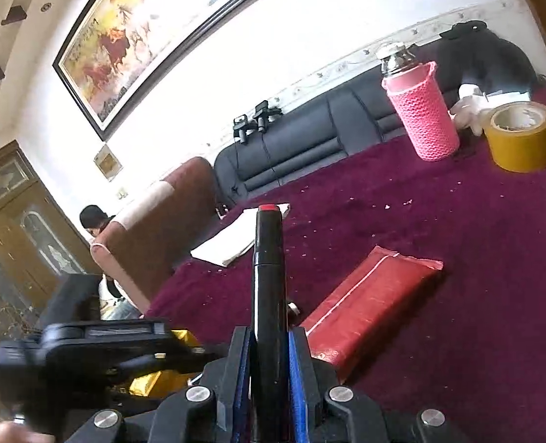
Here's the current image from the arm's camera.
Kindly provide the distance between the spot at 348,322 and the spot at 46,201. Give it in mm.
3487 millimetres.
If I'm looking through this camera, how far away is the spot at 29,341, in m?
0.125 metres.
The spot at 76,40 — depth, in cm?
170.1 centimetres.
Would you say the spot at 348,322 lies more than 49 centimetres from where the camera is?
No.
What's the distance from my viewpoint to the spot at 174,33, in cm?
155.1 centimetres.
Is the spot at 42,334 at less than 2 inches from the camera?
No.
